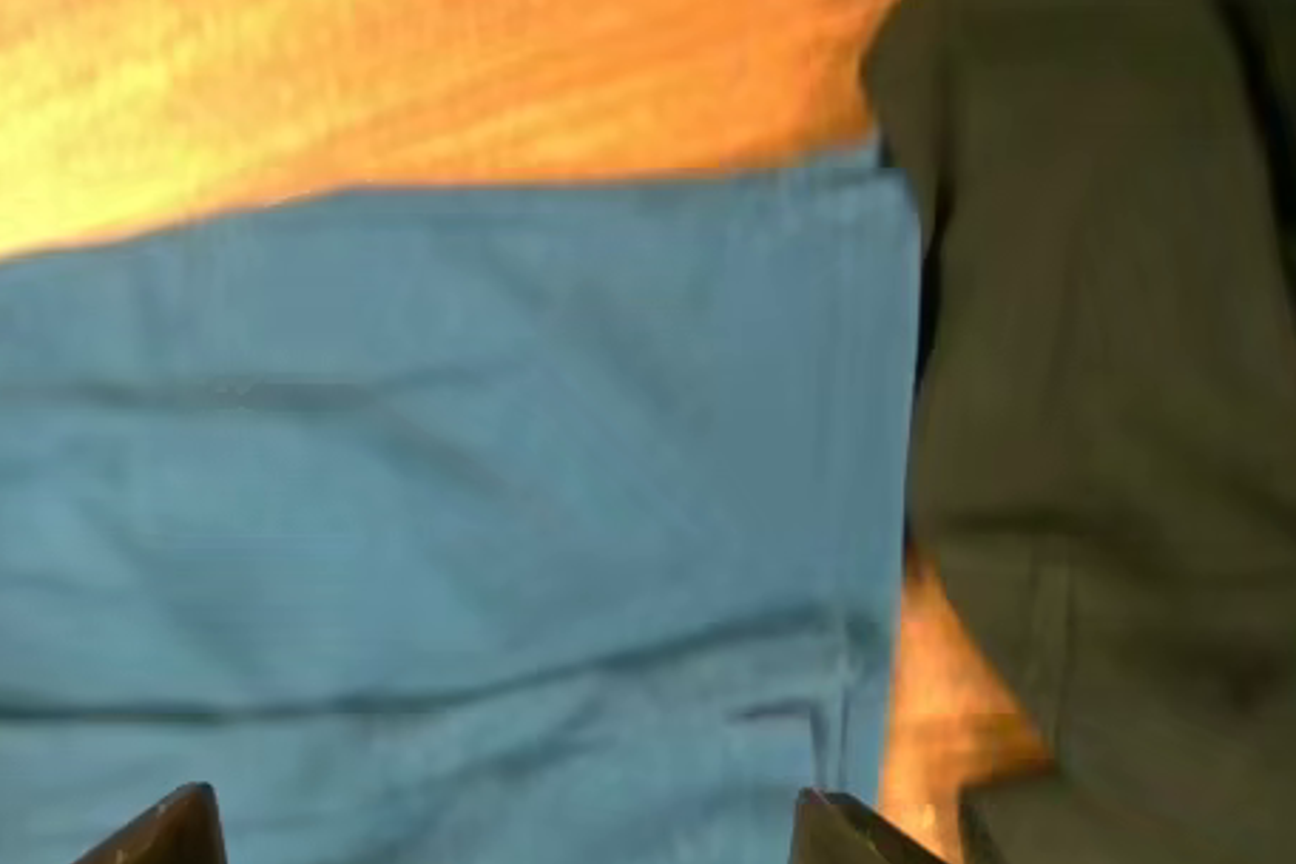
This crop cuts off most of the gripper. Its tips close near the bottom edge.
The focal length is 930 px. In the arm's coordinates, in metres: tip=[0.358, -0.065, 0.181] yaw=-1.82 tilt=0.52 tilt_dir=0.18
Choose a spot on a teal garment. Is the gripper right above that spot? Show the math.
Teal garment: at (351, 507)
Going straight down, the gripper lands at: (679, 637)
Error right in the image ≈ -0.109 m
Error up in the image ≈ 0.039 m
Image right, in the arm's axes = (cos(yaw), sin(yaw)) = (cos(-1.82), sin(-1.82)) = (-0.247, -0.969)
Image up, in the arm's axes = (-sin(yaw), cos(yaw)) = (0.969, -0.247)
Move = error right × image right + error up × image up = -0.109 × (-0.247, -0.969) + 0.039 × (0.969, -0.247) = (0.065, 0.096) m
New position = tip + move = (0.358, -0.065) + (0.065, 0.096) = (0.423, 0.031) m
Distance to move = √(0.065² + 0.096²) = 0.116 m
Lined up (within 0.02 m)? 0.116 ≥ 0.02, so no
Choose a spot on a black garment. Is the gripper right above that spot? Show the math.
Black garment: at (1166, 140)
Going straight down, the gripper lands at: (679, 637)
Error right in the image ≈ 0.118 m
Error up in the image ≈ 0.125 m
Image right, in the arm's axes = (cos(yaw), sin(yaw)) = (cos(-1.82), sin(-1.82)) = (-0.247, -0.969)
Image up, in the arm's axes = (-sin(yaw), cos(yaw)) = (0.969, -0.247)
Move = error right × image right + error up × image up = 0.118 × (-0.247, -0.969) + 0.125 × (0.969, -0.247) = (0.092, -0.145) m
New position = tip + move = (0.358, -0.065) + (0.092, -0.145) = (0.450, -0.210) m
Distance to move = √(0.092² + (-0.145)²) = 0.172 m
Lined up (within 0.02 m)? 0.172 ≥ 0.02, so no
